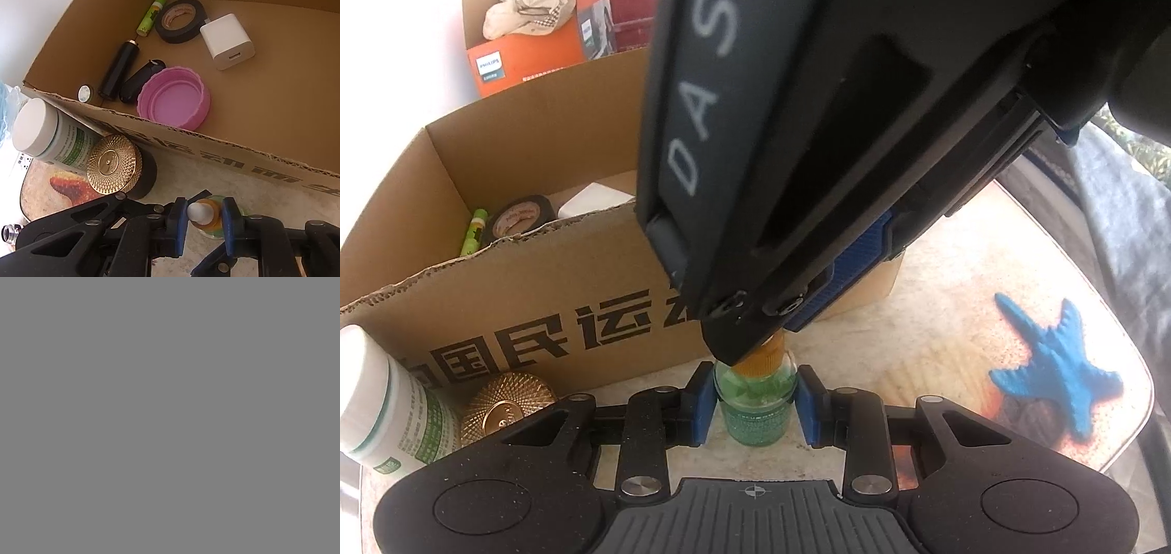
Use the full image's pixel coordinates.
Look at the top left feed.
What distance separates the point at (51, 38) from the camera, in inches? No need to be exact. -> The camera is 10 in from the point at (51, 38).
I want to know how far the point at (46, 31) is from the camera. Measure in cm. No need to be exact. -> I'd estimate 79 cm.
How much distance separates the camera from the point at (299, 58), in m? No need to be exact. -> I'd say 0.25 m.
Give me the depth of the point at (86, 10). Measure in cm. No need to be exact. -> Its depth is about 27 cm.
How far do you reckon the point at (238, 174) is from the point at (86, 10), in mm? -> Straight line: 232 mm.
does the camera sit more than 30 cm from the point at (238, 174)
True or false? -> False.
